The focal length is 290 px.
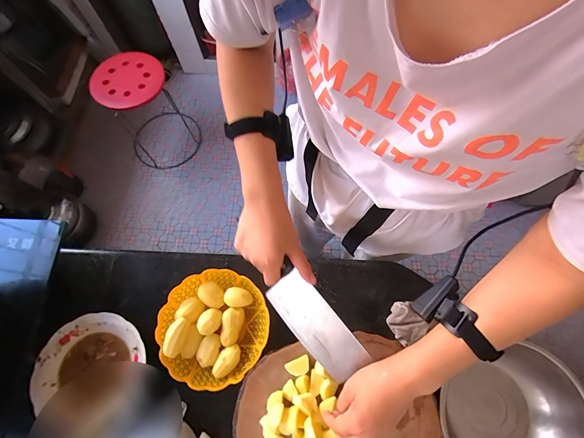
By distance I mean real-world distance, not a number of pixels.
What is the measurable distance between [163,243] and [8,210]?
1.991ft

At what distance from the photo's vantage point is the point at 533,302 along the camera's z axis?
0.316 m

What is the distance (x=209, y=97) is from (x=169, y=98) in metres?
0.217

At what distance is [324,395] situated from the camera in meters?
0.476

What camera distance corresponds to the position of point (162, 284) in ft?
1.992

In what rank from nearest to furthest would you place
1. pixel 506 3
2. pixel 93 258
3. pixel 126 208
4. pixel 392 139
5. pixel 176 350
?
pixel 506 3 < pixel 392 139 < pixel 176 350 < pixel 93 258 < pixel 126 208

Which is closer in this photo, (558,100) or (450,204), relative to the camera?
(558,100)

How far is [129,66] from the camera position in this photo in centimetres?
122.1

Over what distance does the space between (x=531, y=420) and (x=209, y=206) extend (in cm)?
135.3

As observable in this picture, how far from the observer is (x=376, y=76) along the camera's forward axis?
0.260m

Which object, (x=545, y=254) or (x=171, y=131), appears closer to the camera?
(x=545, y=254)

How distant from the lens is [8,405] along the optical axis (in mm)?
504

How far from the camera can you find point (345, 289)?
607 millimetres

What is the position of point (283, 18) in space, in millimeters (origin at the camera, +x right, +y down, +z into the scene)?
(-8, -199, 289)

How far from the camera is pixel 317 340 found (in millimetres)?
454

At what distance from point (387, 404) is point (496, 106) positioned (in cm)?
34.9

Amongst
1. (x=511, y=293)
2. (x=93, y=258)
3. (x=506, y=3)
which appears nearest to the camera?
(x=506, y=3)

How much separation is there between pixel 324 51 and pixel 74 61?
176.1 centimetres

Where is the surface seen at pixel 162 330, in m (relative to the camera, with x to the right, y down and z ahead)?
(-0.241, 0.207, 0.542)

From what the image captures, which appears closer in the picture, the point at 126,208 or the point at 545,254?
the point at 545,254

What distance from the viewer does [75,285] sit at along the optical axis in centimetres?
57.2

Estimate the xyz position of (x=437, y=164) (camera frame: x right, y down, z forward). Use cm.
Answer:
(14.1, -5.3, 28.5)

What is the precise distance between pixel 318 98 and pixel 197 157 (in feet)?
4.472
